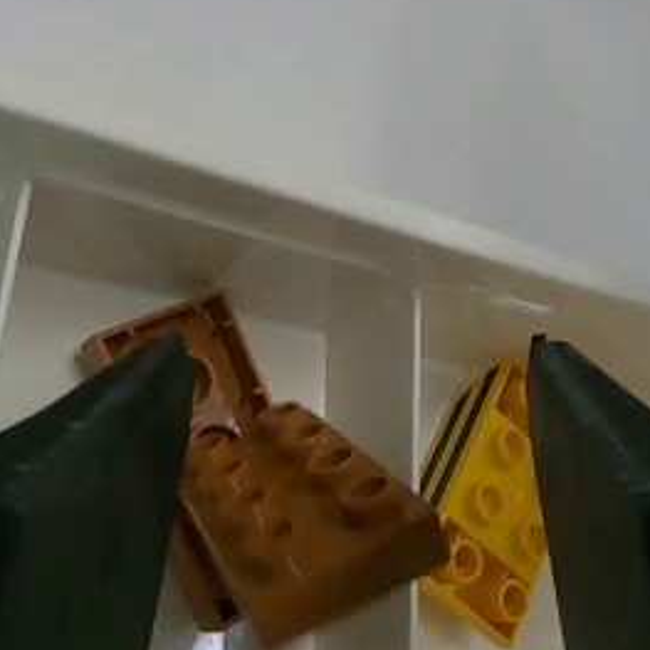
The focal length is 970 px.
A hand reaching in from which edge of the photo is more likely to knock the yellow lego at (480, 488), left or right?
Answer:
Right
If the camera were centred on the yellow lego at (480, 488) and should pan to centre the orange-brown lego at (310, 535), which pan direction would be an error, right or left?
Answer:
Right
